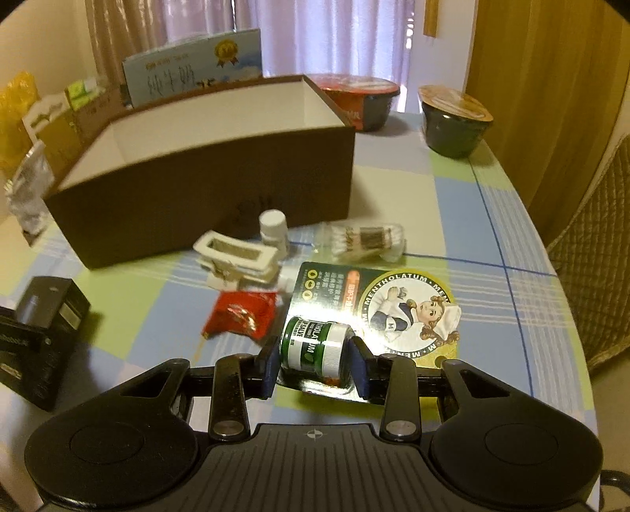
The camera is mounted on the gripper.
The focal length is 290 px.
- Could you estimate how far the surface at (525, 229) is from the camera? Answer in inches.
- 12.9 in.
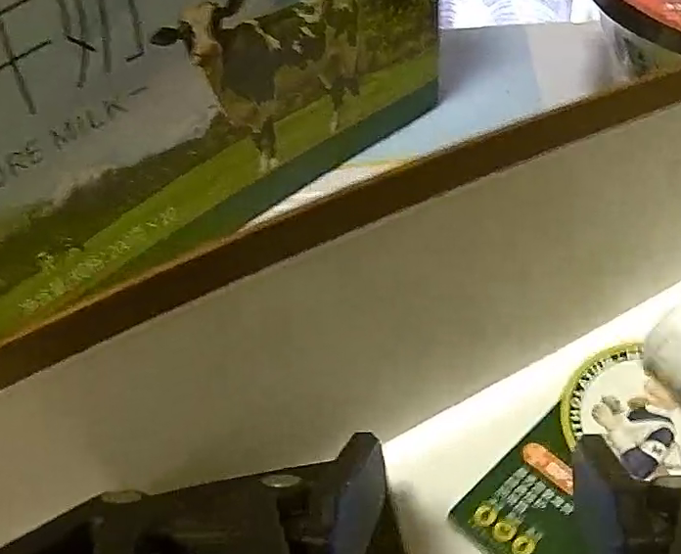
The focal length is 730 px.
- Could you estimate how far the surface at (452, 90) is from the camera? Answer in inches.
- 14.2 in.
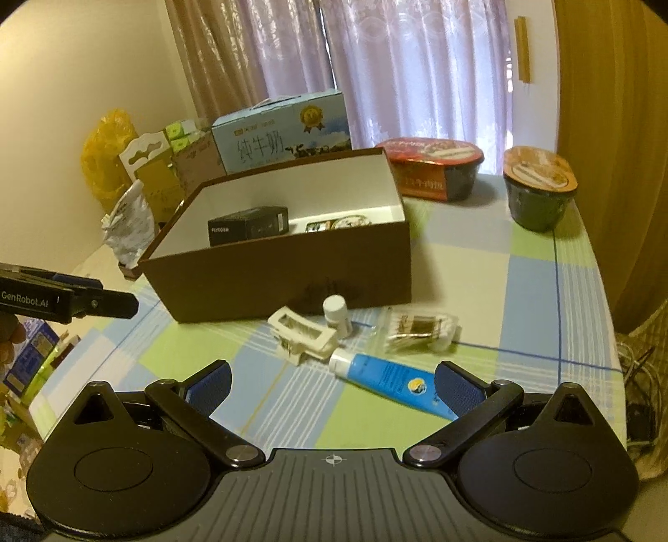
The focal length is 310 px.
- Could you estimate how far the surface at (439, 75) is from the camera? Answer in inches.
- 41.5 in.
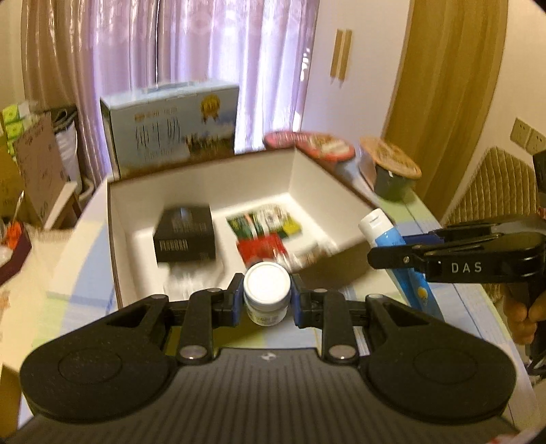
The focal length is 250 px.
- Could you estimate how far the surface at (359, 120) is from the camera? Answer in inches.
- 31.9 in.
